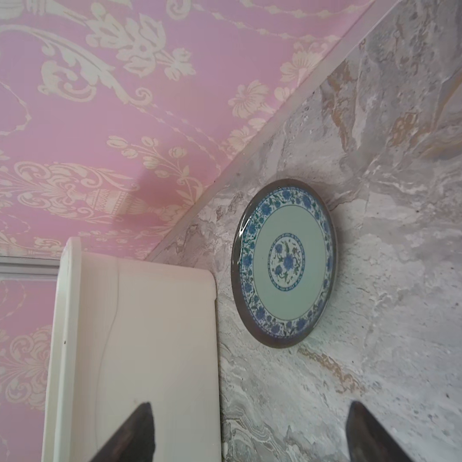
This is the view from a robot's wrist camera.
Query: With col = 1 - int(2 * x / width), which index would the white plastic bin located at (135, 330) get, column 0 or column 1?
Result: column 1
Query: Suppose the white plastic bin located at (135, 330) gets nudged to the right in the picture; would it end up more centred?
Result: yes
